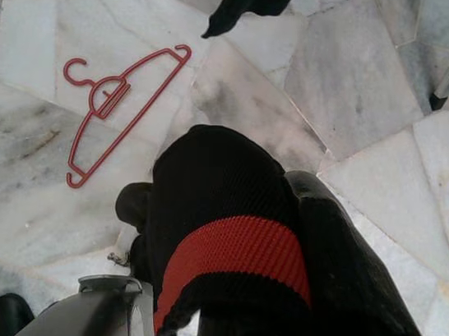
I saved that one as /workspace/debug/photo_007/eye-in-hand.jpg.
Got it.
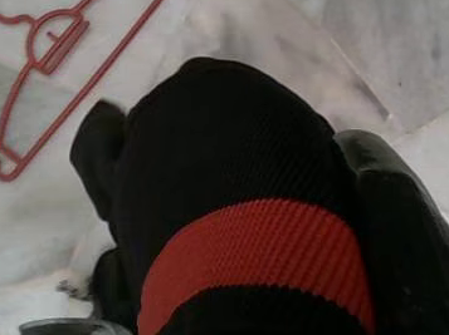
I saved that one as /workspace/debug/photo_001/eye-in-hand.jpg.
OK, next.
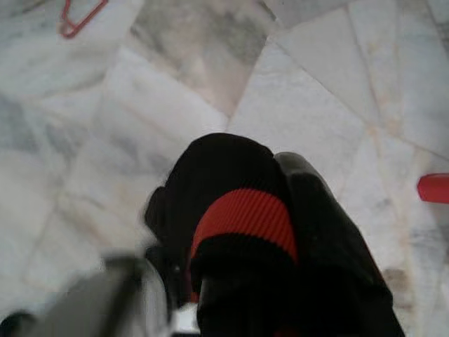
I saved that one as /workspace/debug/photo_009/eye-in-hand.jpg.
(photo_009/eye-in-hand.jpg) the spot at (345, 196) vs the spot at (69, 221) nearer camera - the spot at (69, 221)
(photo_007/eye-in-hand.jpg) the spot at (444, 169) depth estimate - 0.76 meters
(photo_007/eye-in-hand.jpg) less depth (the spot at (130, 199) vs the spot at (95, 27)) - the spot at (130, 199)
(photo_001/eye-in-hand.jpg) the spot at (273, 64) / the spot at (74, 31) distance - 0.27 meters
